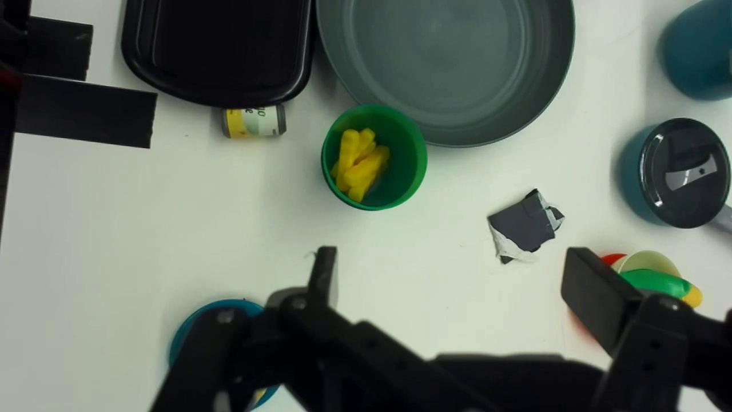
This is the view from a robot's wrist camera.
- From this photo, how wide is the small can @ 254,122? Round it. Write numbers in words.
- One inch.
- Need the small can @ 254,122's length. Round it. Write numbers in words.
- Two inches.
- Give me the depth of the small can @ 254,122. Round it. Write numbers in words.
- Fourteen inches.
